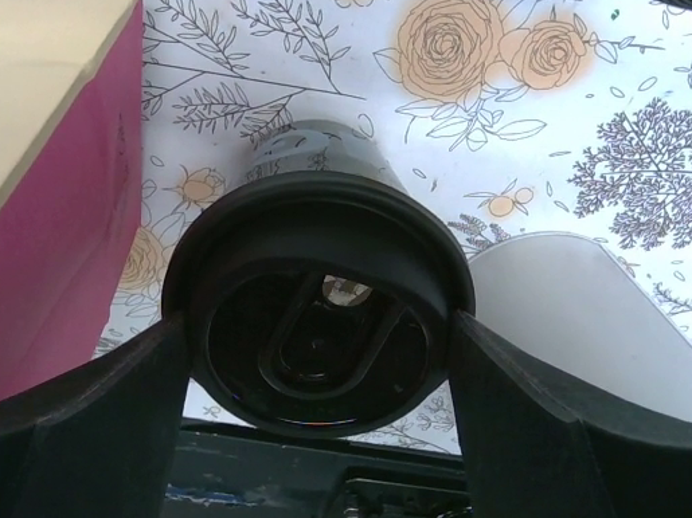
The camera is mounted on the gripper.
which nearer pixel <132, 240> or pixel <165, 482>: pixel <165, 482>
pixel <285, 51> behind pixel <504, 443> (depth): 11 centimetres
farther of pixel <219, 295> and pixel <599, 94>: pixel <599, 94>
